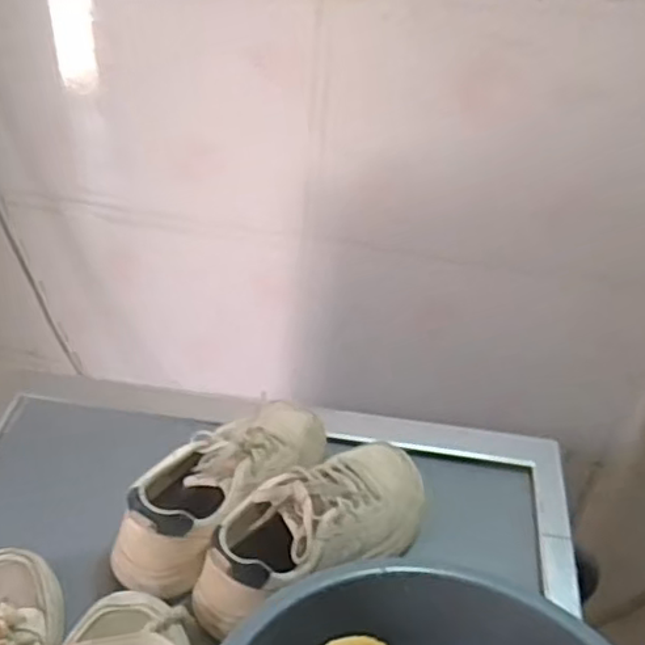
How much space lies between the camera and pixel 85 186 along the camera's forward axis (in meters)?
1.081

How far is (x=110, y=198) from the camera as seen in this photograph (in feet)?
3.560

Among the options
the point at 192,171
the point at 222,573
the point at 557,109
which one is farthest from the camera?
the point at 192,171

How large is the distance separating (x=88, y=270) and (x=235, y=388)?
278mm

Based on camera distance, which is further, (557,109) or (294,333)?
(294,333)

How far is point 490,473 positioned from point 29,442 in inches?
18.45

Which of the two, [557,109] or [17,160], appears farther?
[17,160]

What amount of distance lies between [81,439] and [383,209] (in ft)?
1.567

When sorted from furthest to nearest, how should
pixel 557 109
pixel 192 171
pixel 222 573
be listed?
pixel 192 171 > pixel 557 109 > pixel 222 573

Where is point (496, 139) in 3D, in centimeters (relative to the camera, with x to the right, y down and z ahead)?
(18.8, -19.7, 94.0)

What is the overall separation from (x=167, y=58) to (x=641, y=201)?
1.870 ft

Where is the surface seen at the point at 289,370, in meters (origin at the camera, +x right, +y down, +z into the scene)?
(-0.050, 0.072, 1.125)

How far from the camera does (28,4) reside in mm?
982

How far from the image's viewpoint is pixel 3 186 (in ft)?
3.507

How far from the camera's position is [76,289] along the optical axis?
114.8 cm

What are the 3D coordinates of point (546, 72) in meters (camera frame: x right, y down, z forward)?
(0.225, -0.250, 0.888)

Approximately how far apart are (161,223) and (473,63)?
0.445 meters

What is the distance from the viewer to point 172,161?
104.6cm

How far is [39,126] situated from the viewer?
41.93 inches

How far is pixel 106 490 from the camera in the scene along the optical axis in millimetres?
759

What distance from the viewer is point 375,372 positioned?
1119 mm

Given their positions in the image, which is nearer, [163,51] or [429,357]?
[163,51]

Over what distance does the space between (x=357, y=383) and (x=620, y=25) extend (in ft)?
1.705
